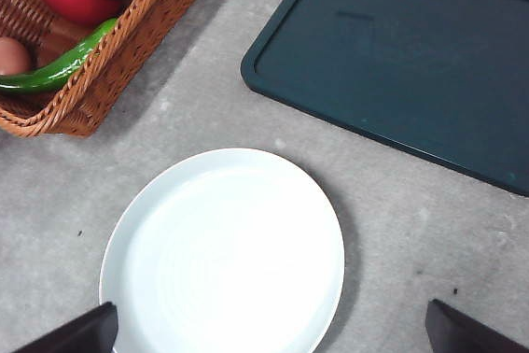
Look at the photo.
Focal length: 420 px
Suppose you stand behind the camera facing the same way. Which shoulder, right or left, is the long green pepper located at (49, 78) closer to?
Left
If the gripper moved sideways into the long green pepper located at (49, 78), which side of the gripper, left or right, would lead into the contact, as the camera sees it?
Left
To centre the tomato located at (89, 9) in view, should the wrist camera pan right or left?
Left
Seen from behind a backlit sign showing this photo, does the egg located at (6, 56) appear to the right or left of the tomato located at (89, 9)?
Right
